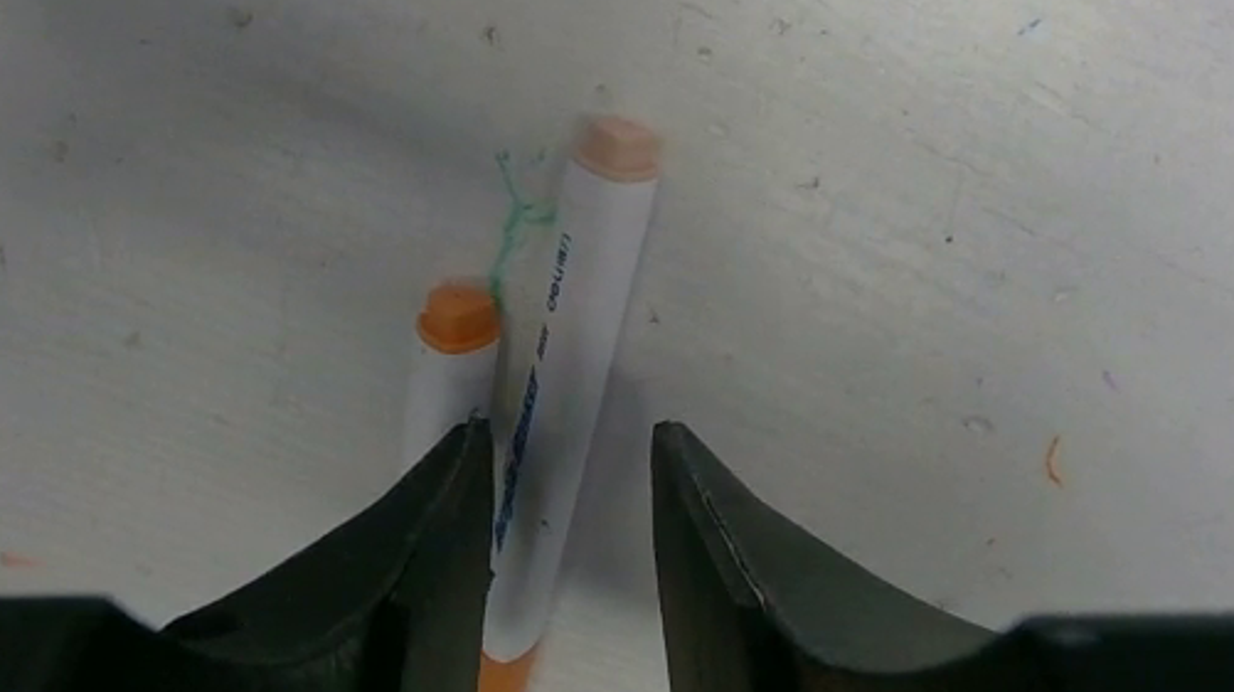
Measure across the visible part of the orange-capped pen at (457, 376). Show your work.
Real span ≈ 1.3 cm
Endpoints: (412, 370), (490, 381)
Apparent span = sqrt((490 - 412)^2 + (381 - 370)^2) = 79 px
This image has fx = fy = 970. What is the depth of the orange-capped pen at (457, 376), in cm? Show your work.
Distance from the camera = focal length * real span / apparent span = 970 * 1.3 / 79 = 16.0 cm
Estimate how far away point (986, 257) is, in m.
0.15
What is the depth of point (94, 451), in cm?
16.5
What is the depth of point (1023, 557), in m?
0.17
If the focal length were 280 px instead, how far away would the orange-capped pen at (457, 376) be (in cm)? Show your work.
Distance from the camera = focal length * real span / apparent span = 280 * 1.3 / 79 = 4.6 cm
